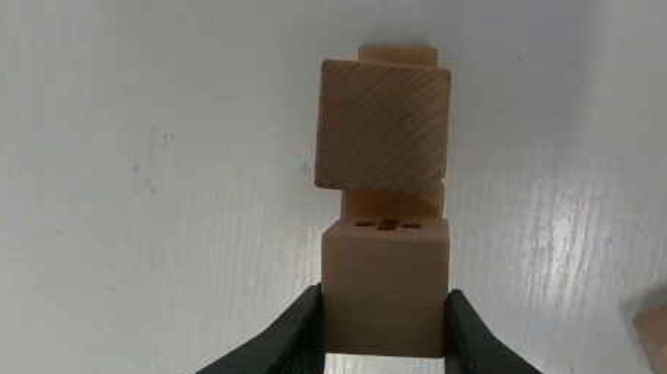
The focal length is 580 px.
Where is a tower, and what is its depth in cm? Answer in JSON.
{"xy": [382, 123], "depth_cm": 13.4}
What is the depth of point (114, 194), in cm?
24.3
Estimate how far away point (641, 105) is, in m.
0.23
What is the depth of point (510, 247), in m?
0.25
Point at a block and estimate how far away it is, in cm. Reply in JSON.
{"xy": [385, 286], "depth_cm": 13.8}
